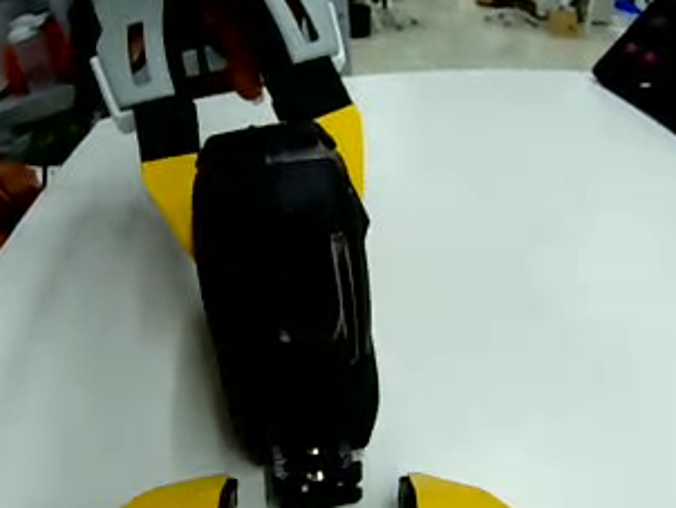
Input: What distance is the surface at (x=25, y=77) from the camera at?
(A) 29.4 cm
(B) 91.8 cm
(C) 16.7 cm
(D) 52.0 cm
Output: (B)
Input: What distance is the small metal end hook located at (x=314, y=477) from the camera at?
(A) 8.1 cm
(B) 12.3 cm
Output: (B)
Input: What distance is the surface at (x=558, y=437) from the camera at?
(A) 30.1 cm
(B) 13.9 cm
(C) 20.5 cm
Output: (B)
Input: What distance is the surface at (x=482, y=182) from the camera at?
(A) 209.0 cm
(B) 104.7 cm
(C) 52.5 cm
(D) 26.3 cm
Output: (D)
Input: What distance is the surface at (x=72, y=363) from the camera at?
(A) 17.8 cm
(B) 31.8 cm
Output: (A)
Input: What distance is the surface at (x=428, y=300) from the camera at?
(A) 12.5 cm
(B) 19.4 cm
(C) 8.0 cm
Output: (B)
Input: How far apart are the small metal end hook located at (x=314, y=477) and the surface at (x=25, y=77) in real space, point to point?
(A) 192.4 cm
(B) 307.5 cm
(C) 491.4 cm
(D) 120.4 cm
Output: (D)
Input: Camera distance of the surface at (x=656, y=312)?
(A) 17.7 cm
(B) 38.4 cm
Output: (A)
